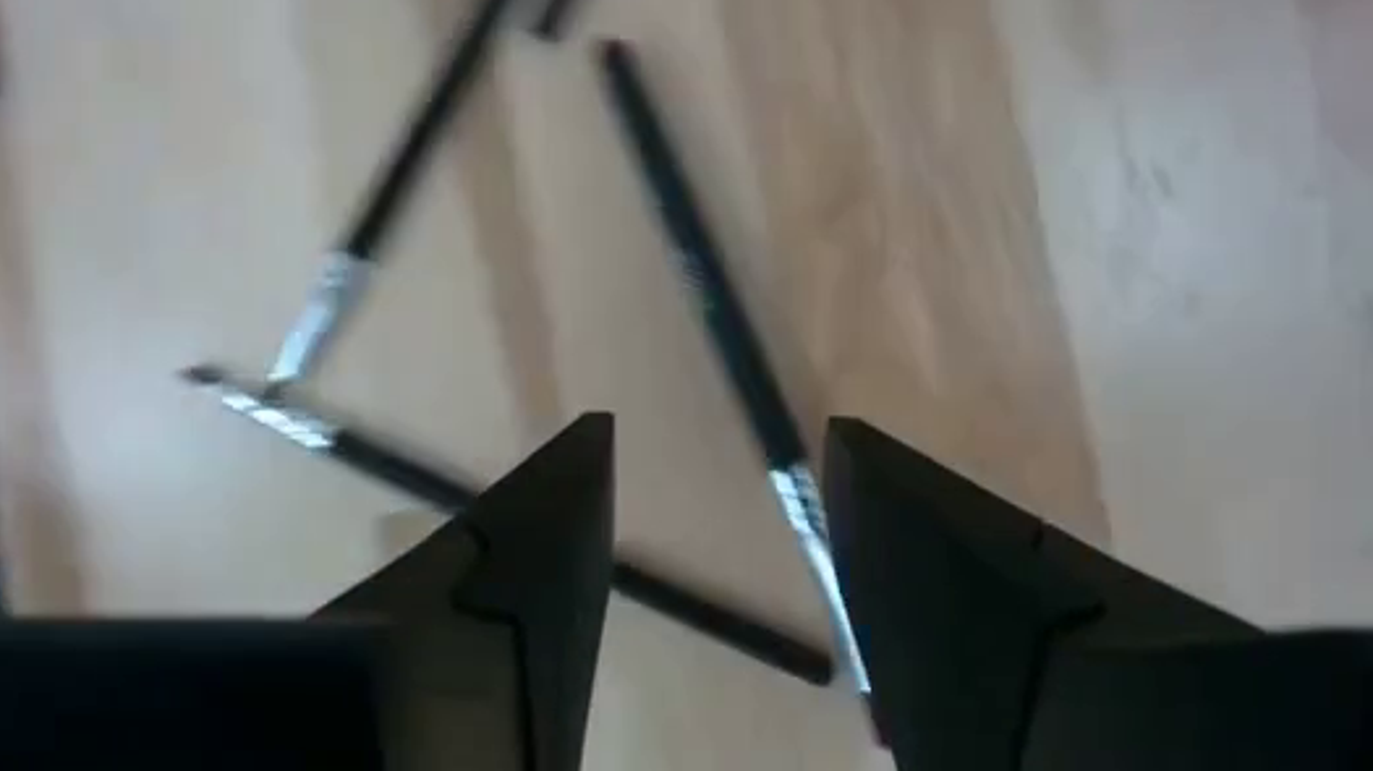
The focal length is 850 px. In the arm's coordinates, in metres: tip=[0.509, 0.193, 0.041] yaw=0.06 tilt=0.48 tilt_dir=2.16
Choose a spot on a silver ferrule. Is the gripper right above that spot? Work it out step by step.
Silver ferrule: pixel (341, 286)
Going straight down, the gripper lands at: (761, 419)
Error right in the image ~ -0.085 m
Error up in the image ~ 0.025 m
Image right, in the arm's axes = (cos(yaw), sin(yaw)) = (cos(0.06), sin(0.06)) = (0.998, 0.060)
Image up, in the arm's axes = (-sin(yaw), cos(yaw)) = (-0.060, 0.998)
Move = error right * image right + error up * image up = -0.085 * (0.998, 0.060) + 0.025 * (-0.060, 0.998) = (-0.086, 0.020) m
New position = tip + move = (0.509, 0.193) + (-0.086, 0.020) = (0.423, 0.213) m
Length of the move = sqrt((-0.086)**2 + 0.020**2) = 0.088 m
Lined up (within 0.02 m)? 0.088 >= 0.02, so no
